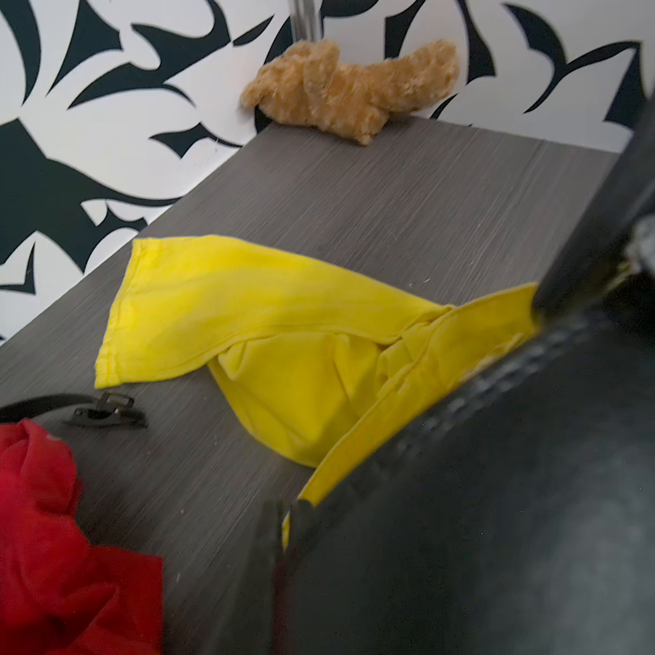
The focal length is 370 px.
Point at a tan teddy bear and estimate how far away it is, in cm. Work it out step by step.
Pixel: (307, 90)
Endpoints: (242, 92), (450, 92)
Size in the image = 450 − 242 = 208 px
Actual size ≈ 31.5 cm
Depth = focal length × actual size ÷ size in the image = 370 × 31.5 ÷ 208 = 56.0 cm
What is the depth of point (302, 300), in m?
0.363
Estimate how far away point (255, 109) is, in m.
0.662
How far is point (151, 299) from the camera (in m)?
0.435
